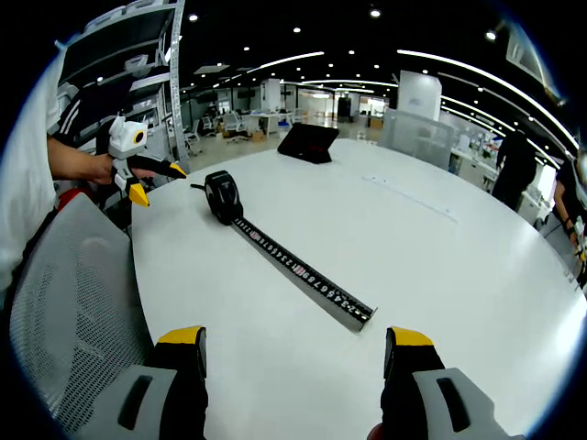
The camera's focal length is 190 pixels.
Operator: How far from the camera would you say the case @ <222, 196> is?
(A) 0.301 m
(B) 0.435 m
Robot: (A)
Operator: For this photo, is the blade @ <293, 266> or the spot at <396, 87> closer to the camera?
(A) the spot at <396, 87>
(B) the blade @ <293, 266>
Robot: (B)
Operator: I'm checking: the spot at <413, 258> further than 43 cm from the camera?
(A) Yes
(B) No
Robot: (B)
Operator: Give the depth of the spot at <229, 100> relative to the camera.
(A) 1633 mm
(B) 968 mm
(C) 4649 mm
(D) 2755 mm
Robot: (C)
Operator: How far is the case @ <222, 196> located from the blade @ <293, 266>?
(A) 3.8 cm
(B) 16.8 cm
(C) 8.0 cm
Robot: (B)
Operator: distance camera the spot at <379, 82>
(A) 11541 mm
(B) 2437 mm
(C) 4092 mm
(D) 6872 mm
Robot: (C)
